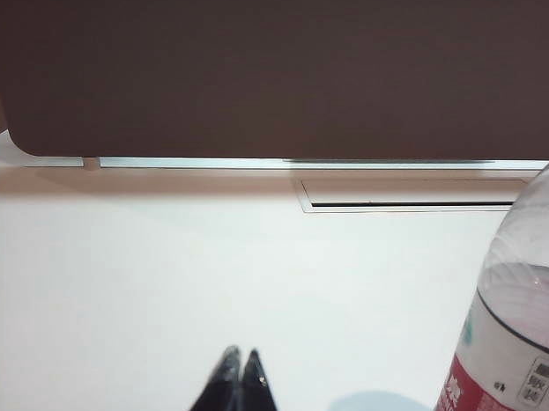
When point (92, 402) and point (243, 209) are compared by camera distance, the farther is point (243, 209).
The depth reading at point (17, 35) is 20.8 in.
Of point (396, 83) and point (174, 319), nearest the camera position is point (174, 319).
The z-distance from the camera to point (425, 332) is 13.4 in.
